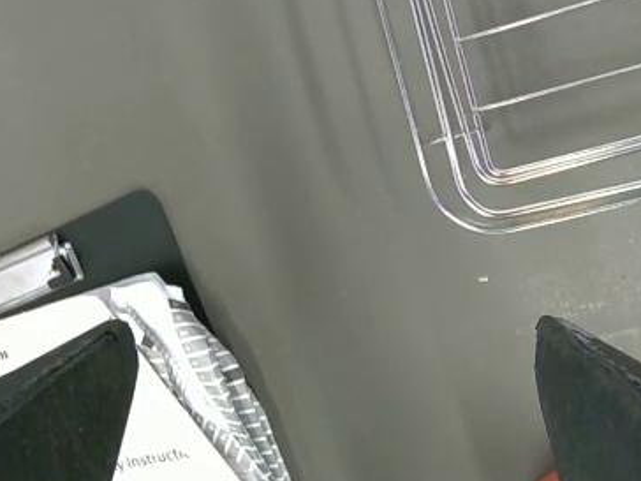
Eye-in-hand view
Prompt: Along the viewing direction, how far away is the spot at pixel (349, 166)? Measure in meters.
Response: Depth: 0.331 m.

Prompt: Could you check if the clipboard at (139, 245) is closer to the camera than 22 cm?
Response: Nope

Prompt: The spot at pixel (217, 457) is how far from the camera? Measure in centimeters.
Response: The depth is 33.6 cm.

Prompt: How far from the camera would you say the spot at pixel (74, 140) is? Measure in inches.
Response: 14.4 in or so.

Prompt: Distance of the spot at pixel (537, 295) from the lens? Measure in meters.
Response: It's about 0.317 m away.

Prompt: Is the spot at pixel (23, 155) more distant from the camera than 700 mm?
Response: Nope

